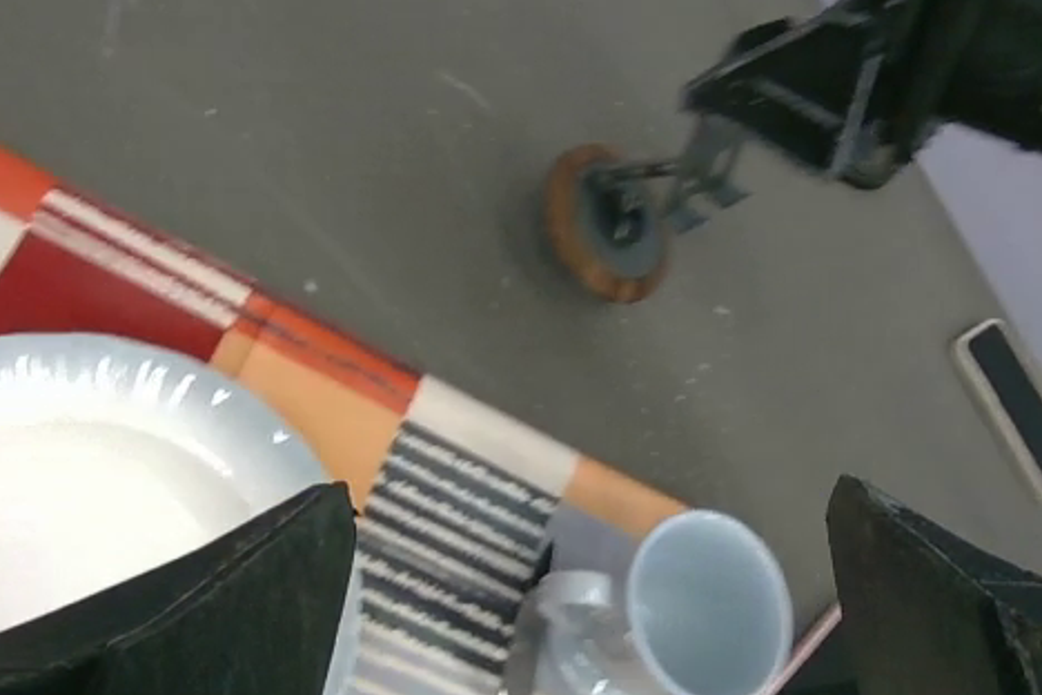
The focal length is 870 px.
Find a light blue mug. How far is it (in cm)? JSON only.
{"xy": [691, 629], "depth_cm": 42.3}
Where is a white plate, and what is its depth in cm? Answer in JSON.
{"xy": [38, 468], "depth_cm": 33.4}
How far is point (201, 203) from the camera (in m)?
0.428
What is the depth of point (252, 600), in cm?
10.6
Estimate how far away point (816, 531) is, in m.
0.558
